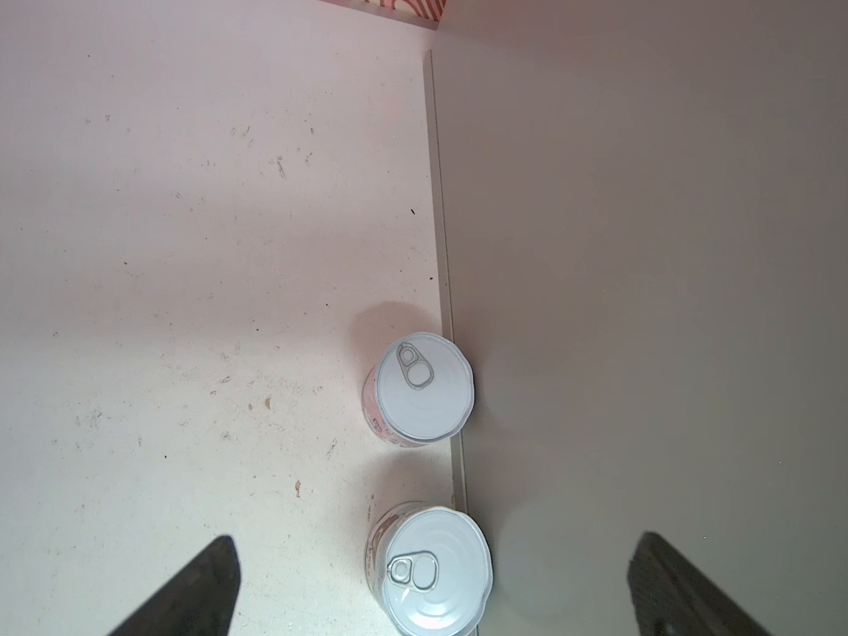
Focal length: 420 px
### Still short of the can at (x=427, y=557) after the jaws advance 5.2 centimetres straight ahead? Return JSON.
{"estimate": true}

